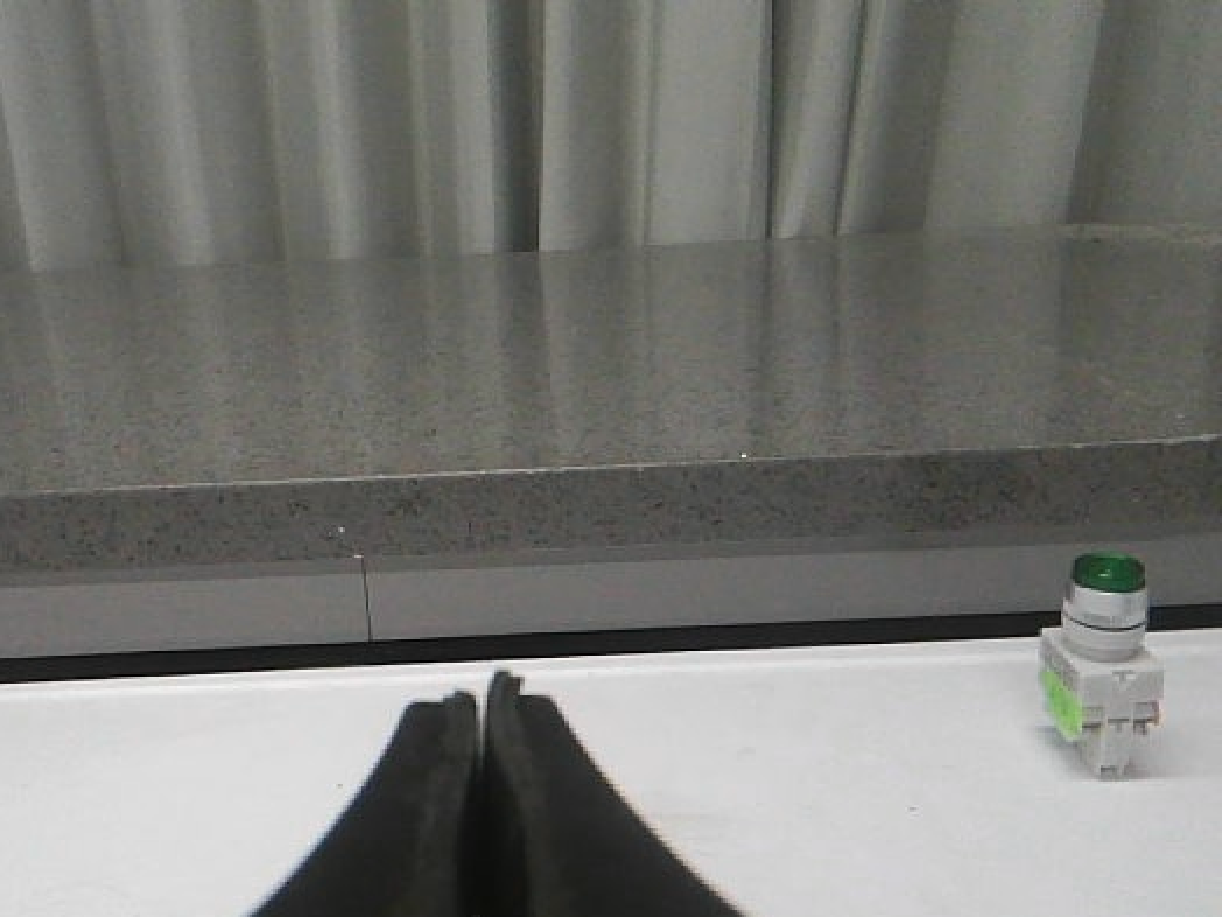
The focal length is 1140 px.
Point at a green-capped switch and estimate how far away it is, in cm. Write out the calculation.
Location: (1104, 663)
Endpoints: (1100, 551), (1100, 775)
Span in pixels = 775 − 551 = 224 px
Physical span ≈ 8.4 cm
Distance = focal length × physical span ÷ span in pixels = 1140 × 8.4 ÷ 224 = 42.8 cm
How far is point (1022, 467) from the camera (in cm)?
50.0
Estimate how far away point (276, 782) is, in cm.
46.6
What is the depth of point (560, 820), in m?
0.09
